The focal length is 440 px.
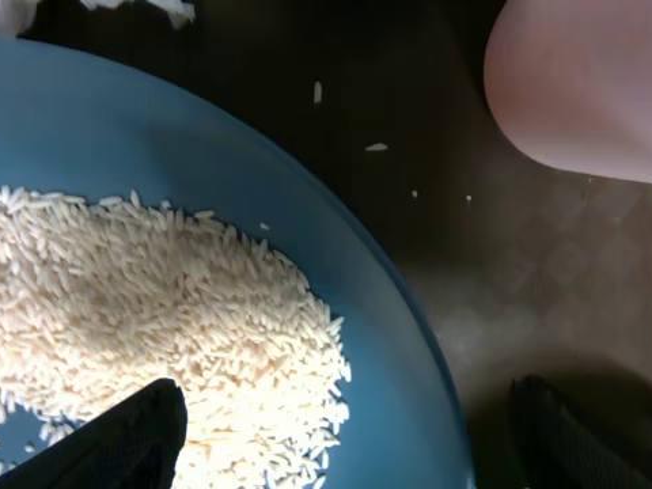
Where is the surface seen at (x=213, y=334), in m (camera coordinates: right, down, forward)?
(-0.031, 0.025, 0.124)

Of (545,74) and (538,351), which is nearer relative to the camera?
(545,74)

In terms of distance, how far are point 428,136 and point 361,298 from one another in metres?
0.053

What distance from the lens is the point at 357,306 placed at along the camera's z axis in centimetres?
11.8

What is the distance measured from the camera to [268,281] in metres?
0.123

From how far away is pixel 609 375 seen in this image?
0.139 meters

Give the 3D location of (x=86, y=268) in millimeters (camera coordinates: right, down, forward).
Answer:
(-66, 7, 124)

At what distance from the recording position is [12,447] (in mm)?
134

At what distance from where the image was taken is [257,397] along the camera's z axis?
0.126m

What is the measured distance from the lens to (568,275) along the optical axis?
5.35 inches

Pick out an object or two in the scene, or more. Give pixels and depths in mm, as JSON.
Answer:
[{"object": "small pink-and-white cup", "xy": [614, 82], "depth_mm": 64}, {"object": "brown serving tray", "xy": [545, 272], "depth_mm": 136}, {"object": "large dark blue plate", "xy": [110, 124], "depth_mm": 109}]

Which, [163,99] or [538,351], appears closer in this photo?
[163,99]

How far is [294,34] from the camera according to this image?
12.8cm

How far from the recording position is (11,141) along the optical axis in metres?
0.114

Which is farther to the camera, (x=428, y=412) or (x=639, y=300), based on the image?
(x=639, y=300)

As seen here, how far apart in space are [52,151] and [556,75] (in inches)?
4.68

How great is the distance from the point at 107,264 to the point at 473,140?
11.1 centimetres

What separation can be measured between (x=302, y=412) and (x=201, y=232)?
0.059 m
